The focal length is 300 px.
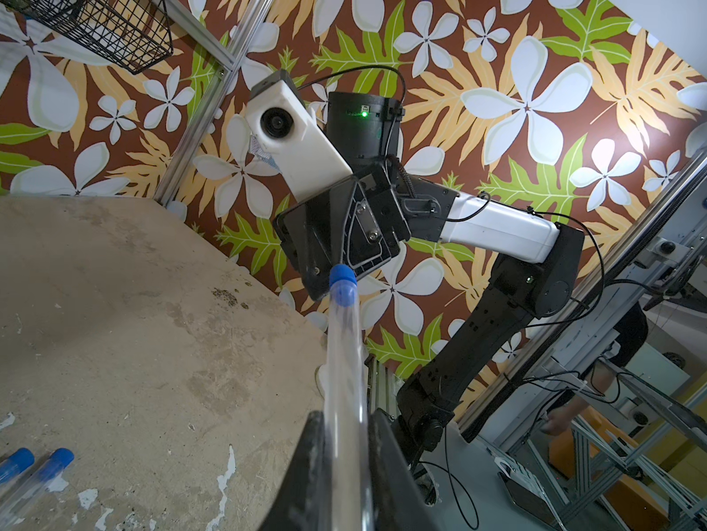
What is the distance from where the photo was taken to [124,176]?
676 millimetres

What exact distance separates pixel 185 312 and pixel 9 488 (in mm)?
297

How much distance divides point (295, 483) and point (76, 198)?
0.743 meters

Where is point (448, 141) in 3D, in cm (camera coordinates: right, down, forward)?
(22.9, -28.2, 72.4)

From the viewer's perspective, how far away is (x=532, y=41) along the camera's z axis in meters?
0.663

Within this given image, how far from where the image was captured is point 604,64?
2.147 feet

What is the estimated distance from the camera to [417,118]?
723 mm

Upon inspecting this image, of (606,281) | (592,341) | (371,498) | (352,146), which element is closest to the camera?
(371,498)

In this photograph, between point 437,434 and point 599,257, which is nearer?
point 437,434

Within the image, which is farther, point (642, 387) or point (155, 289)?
point (642, 387)

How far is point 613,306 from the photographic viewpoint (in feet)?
2.445

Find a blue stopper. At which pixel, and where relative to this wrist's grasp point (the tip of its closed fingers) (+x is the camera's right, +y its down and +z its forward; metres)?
(341, 275), offset (-0.003, -0.045, 0.054)

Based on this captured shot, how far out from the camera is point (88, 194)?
0.623 metres

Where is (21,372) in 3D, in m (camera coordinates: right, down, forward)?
(-0.334, 0.101, 0.289)

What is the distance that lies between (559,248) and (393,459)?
42.7 cm

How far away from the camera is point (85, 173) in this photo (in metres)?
0.587

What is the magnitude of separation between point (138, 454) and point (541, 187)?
2.842ft

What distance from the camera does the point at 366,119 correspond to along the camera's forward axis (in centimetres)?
26.9

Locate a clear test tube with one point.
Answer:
[343,368]
